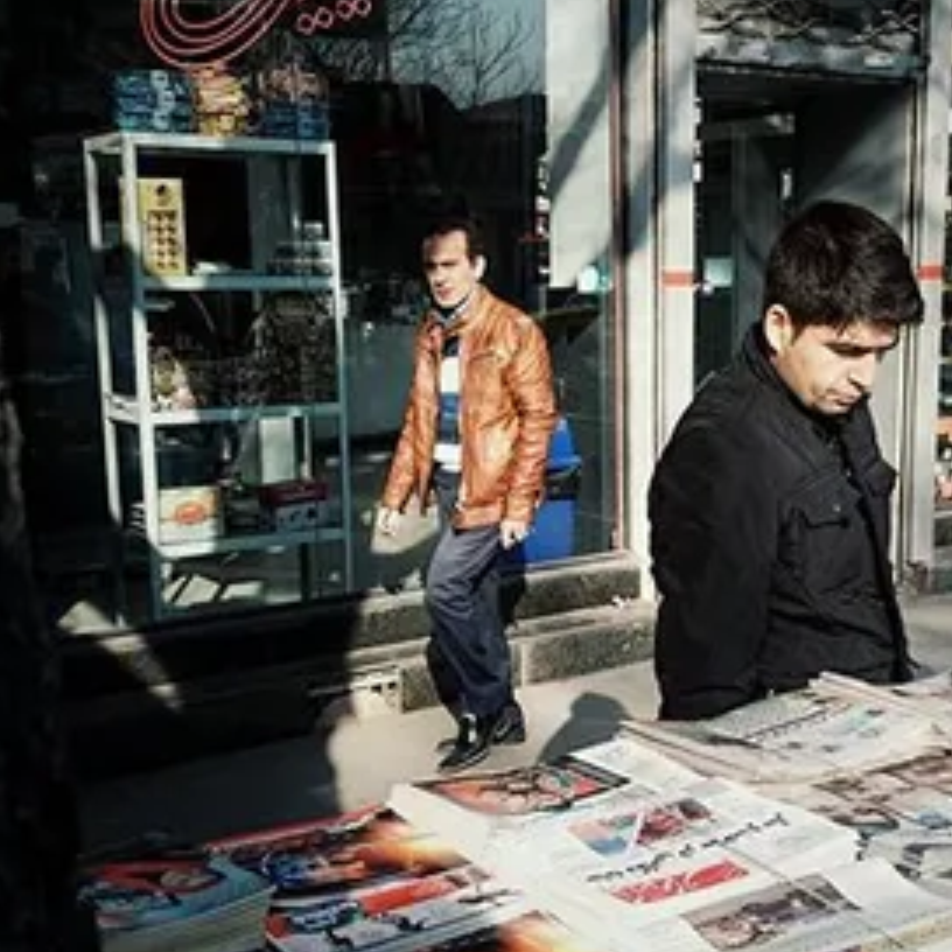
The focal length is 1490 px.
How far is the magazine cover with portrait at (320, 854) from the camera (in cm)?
205.1
